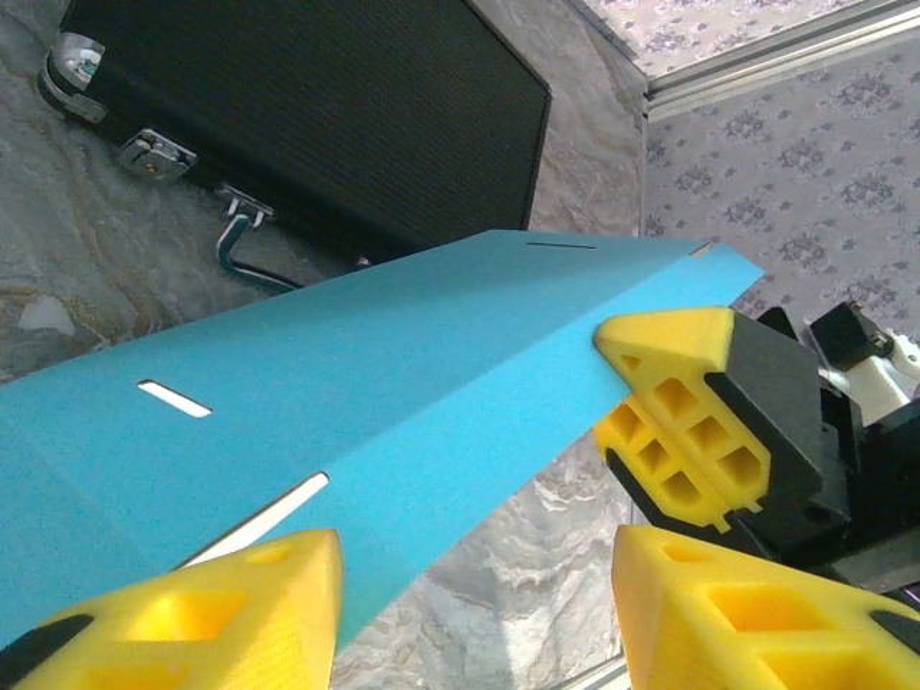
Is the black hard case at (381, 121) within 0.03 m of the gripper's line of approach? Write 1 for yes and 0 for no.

0

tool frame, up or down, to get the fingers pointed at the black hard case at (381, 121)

up

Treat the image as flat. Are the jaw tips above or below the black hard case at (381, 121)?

below

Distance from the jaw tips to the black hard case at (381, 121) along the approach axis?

roughly 29.2 cm

